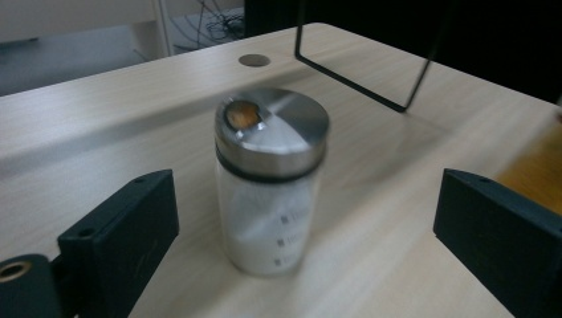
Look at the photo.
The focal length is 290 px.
i need the depth for the round plug seen at 253,60
Measure in mm.
Answer:
467
i need the depth for the spot at 62,182
Measure in mm.
Answer:
251
Give me the depth of the spot at 418,127. Measure in mm.
Answer:
352
please estimate depth for the spot at 497,277
Measure in mm.
Answer:
71
With the spot at 104,131 as zero, what's the depth of the spot at 92,51, in mm?
Answer:
1443
What's the distance from my viewpoint to the spot at 446,68, in mm?
Answer:
499
Estimate how far the spot at 497,277 lies from the round plug seen at 253,60 in the physical scene. Measure in mm.
Answer:
451
